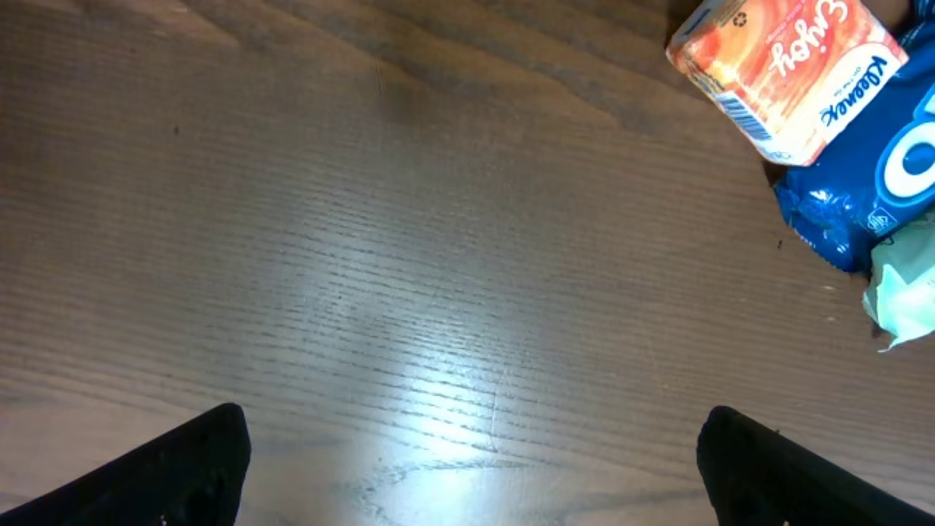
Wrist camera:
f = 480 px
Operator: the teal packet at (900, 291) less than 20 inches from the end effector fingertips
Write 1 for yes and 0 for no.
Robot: 1
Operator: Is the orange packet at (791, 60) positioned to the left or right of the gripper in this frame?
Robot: Looks like right.
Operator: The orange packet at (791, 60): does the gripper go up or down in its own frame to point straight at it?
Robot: Shift up.
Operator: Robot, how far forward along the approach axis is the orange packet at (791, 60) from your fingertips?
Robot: The orange packet at (791, 60) is 123 millimetres ahead.
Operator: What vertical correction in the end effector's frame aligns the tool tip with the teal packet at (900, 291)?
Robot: Move the gripper 27 millimetres down.
